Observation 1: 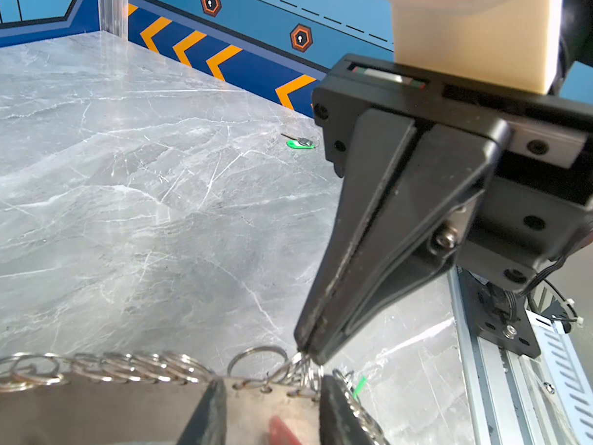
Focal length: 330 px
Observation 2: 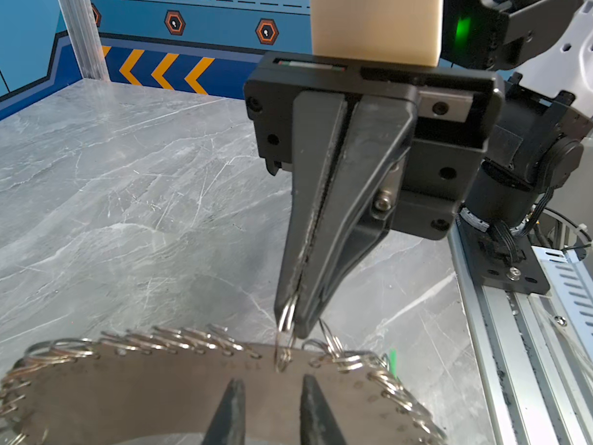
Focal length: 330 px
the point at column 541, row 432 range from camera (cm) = 26
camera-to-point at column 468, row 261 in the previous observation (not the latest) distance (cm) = 15
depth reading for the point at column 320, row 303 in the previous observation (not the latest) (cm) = 10
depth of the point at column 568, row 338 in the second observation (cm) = 31
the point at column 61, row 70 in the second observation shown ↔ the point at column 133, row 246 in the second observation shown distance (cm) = 56
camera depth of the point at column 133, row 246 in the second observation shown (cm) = 34
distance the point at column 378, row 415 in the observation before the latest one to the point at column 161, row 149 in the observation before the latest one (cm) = 35
